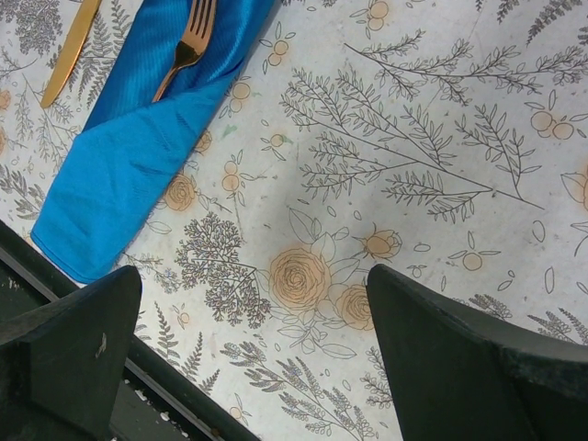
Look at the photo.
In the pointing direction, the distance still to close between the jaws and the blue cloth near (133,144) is one hundred thirty-six millimetres.
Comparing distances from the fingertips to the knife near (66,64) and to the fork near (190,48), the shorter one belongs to the fork.
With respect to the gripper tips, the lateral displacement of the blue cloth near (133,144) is eighty-three millimetres to the left.
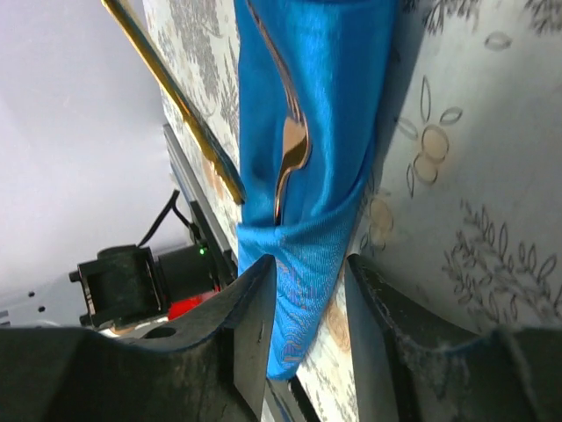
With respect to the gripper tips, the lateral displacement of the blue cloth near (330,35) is five millimetres to the right.
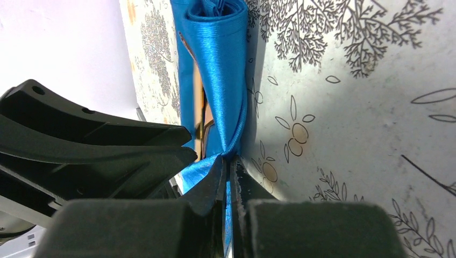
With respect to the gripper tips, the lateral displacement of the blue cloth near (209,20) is eight millimetres to the left.
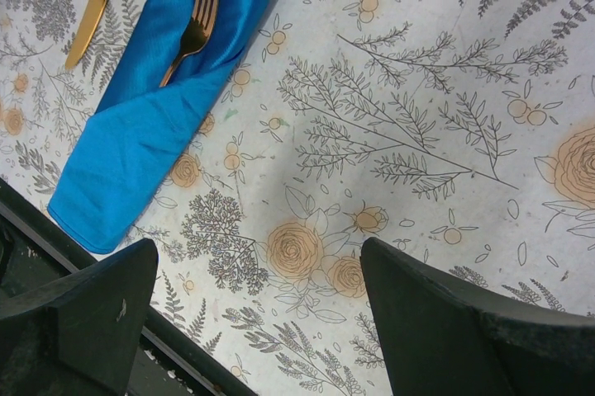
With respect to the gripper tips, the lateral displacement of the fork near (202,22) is forty-one millimetres to the left.
